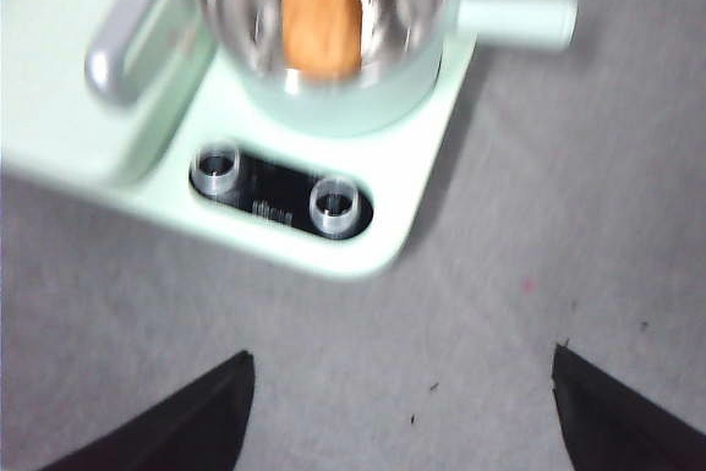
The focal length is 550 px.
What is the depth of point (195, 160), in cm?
37.7
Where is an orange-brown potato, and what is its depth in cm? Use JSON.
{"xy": [321, 11], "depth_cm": 33.6}
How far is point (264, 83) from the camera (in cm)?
34.5
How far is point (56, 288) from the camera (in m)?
0.429
